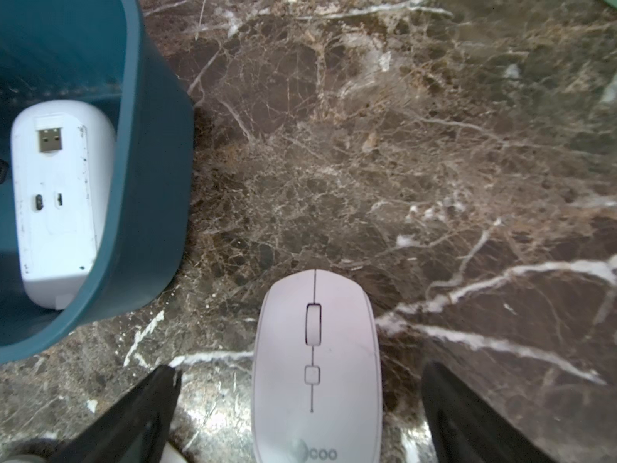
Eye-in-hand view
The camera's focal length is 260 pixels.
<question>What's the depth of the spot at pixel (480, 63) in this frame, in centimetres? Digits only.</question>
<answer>15.1</answer>
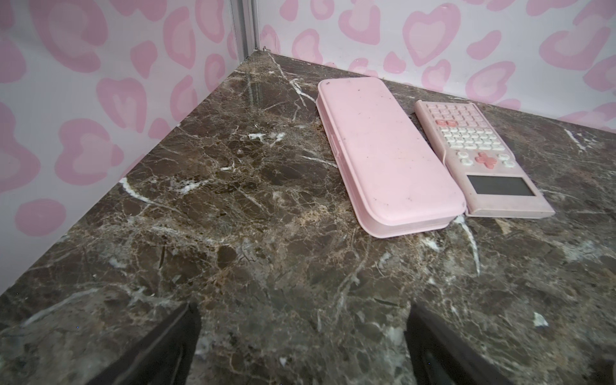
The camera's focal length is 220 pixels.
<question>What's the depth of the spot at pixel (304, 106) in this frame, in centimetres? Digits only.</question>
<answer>29.9</answer>
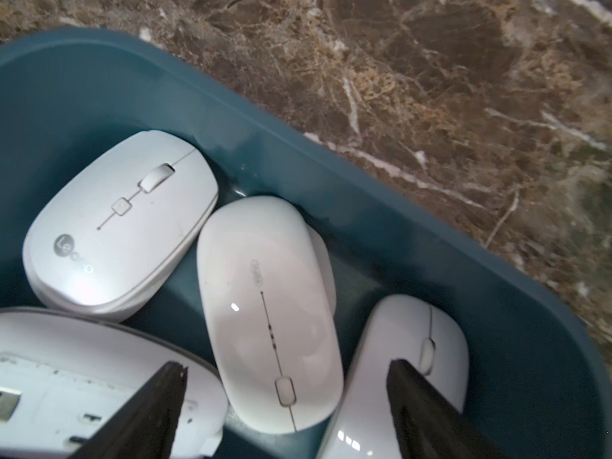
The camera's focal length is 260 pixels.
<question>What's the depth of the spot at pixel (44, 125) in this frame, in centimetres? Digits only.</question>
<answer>9.3</answer>
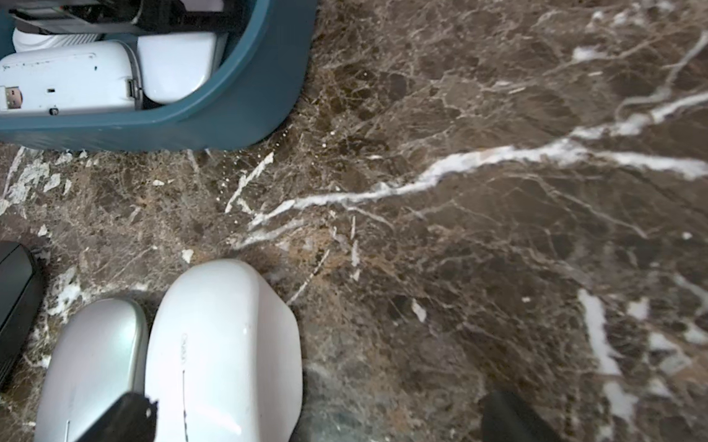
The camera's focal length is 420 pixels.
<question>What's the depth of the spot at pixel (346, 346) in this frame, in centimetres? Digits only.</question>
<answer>18.4</answer>
